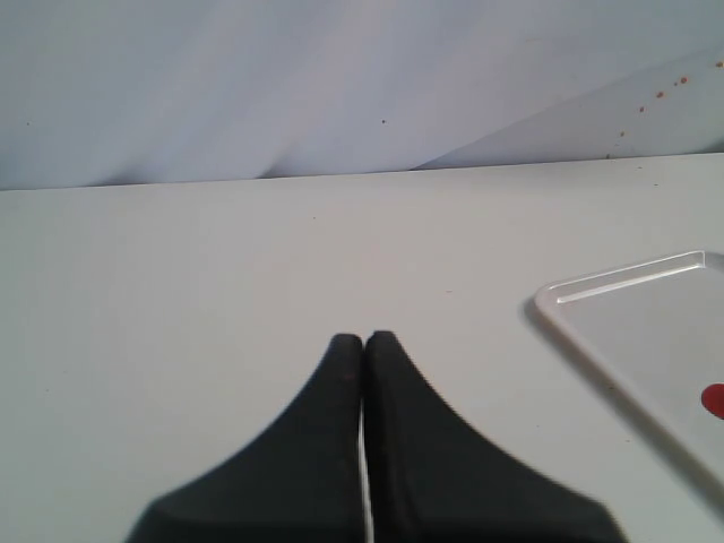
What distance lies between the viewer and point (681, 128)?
2.306 ft

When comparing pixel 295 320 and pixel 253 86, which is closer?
pixel 295 320

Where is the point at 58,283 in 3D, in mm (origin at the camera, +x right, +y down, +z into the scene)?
(-271, 33, 504)

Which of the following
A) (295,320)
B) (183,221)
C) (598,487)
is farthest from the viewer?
(183,221)

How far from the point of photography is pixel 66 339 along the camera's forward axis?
0.432 m

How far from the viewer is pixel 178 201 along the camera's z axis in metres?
0.649

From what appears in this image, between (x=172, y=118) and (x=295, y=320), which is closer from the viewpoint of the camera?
(x=295, y=320)

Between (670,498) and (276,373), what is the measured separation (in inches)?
9.61

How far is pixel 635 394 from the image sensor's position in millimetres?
351

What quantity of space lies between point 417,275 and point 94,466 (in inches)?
11.12

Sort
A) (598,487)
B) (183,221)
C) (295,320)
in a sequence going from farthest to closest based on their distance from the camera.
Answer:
1. (183,221)
2. (295,320)
3. (598,487)

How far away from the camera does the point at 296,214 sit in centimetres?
60.7

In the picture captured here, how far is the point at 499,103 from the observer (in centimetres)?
66.3

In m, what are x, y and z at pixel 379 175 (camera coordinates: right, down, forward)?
(0.024, -0.087, 0.689)

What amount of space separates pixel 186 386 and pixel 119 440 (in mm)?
53

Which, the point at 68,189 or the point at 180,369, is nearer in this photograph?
the point at 180,369

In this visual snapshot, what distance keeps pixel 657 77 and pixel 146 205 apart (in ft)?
2.020

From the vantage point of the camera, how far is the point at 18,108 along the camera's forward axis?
24.19 inches

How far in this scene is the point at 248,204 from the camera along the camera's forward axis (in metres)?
0.636

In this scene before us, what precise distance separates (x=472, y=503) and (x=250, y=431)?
30.9 cm

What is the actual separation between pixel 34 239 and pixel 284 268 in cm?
27.7

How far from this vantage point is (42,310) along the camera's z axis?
46.7 centimetres

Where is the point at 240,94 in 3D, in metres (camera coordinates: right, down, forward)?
(-0.135, -0.171, 0.629)
